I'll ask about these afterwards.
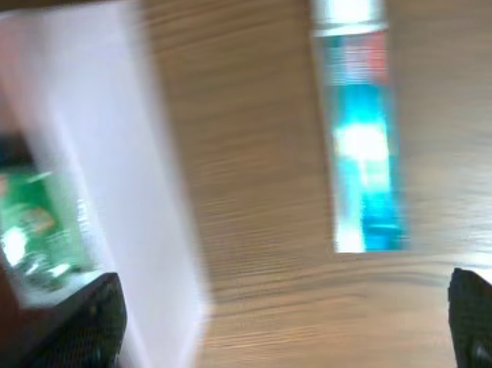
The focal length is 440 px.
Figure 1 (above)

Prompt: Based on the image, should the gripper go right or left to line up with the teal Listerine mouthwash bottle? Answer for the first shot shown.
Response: right

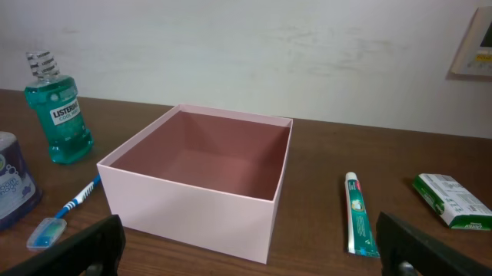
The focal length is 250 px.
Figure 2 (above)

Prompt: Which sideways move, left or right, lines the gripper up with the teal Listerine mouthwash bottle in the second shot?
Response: left

